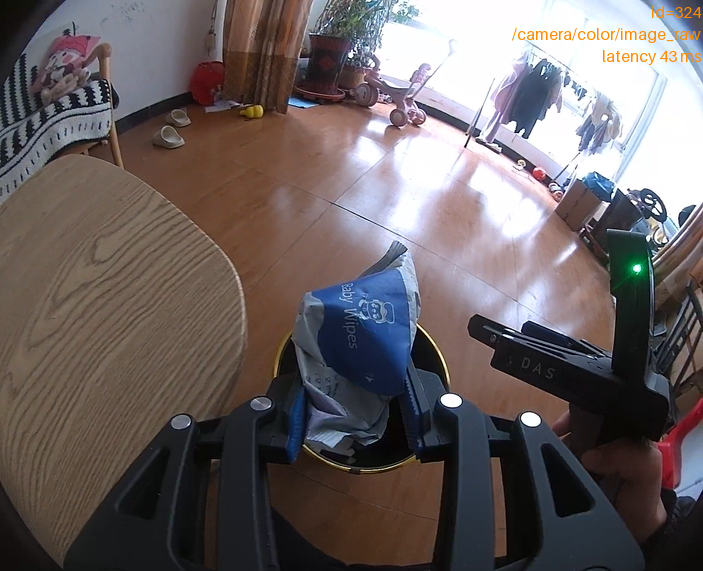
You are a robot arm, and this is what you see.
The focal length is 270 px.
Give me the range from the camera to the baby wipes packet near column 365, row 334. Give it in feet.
Approximately 0.3 ft
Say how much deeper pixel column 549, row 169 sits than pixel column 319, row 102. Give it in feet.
Approximately 1.4 ft
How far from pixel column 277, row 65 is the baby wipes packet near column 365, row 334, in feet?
Approximately 5.9 ft
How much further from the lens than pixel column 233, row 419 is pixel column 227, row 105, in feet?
Approximately 4.5 ft
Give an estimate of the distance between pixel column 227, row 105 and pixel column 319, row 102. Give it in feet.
Approximately 2.4 ft
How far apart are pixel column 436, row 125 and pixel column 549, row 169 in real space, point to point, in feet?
Approximately 4.6 ft
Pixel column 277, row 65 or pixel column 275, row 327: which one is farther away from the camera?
Pixel column 277, row 65
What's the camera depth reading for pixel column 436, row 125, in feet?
Approximately 7.3 ft
